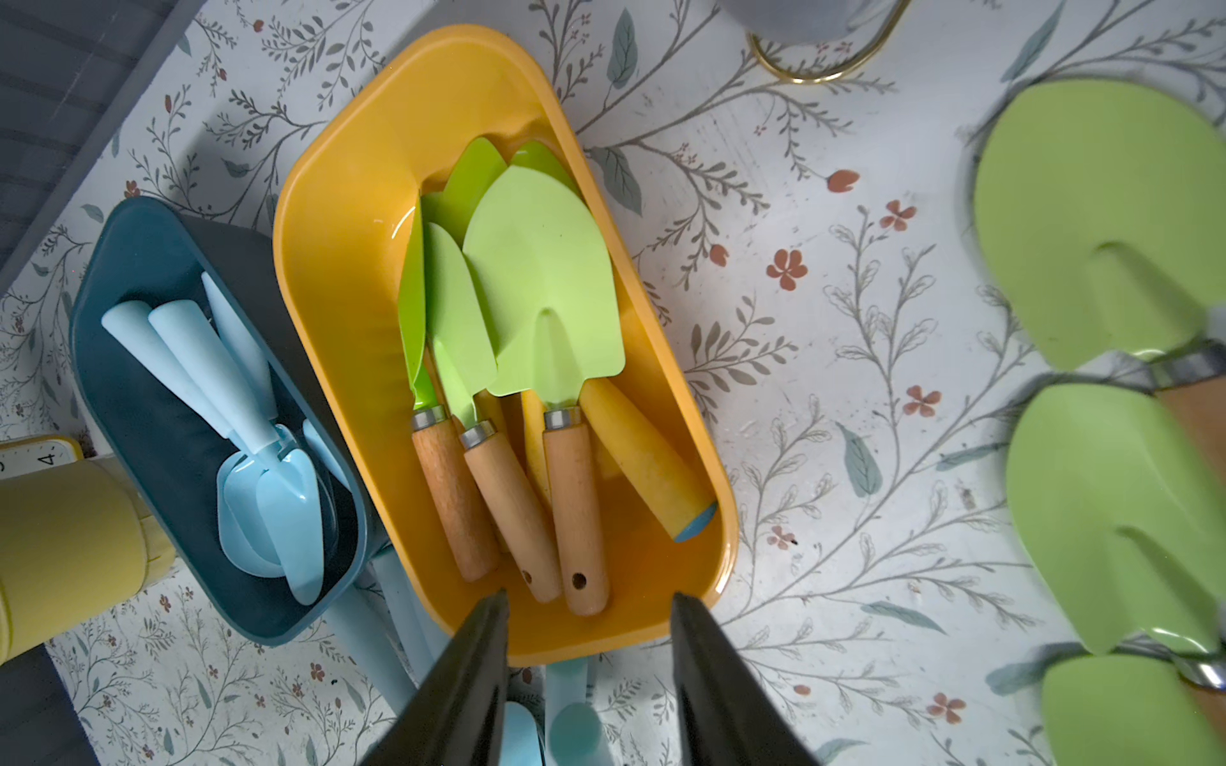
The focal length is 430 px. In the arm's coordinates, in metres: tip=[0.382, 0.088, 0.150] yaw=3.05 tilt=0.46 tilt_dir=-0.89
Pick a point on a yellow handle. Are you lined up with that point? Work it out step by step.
Yellow handle: at (679, 496)
Going straight down, the gripper lands at: (668, 476)
Offset right in the image ≈ 0.005 m
Offset up in the image ≈ -0.007 m
Image right, in the arm's axes = (cos(yaw), sin(yaw)) = (cos(3.05), sin(3.05)) = (-0.996, 0.091)
Image up, in the arm's axes = (-sin(yaw), cos(yaw)) = (-0.091, -0.996)
Move = offset right × image right + offset up × image up = 0.005 × (-0.996, 0.091) + (-0.007) × (-0.091, -0.996) = (-0.004, 0.007) m
Goal = tip + move = (0.382, 0.088) + (-0.004, 0.007) = (0.378, 0.095) m
Length of the move = √((-0.004)² + 0.007²) = 0.008 m
Lined up (within 0.02 m)? 0.008 < 0.02, so yes
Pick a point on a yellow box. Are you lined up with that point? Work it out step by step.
Yellow box: at (461, 89)
Going straight down, the gripper lands at: (668, 476)
Offset right in the image ≈ -0.099 m
Offset up in the image ≈ 0.156 m
Image right, in the arm's axes = (cos(yaw), sin(yaw)) = (cos(3.05), sin(3.05)) = (-0.996, 0.091)
Image up, in the arm's axes = (-sin(yaw), cos(yaw)) = (-0.091, -0.996)
Move = offset right × image right + offset up × image up = -0.099 × (-0.996, 0.091) + 0.156 × (-0.091, -0.996) = (0.084, -0.164) m
Goal = tip + move = (0.382, 0.088) + (0.084, -0.164) = (0.466, -0.076) m
Length of the move = √(0.084² + (-0.164)²) = 0.184 m
Lined up (within 0.02 m)? 0.184 ≥ 0.02, so no
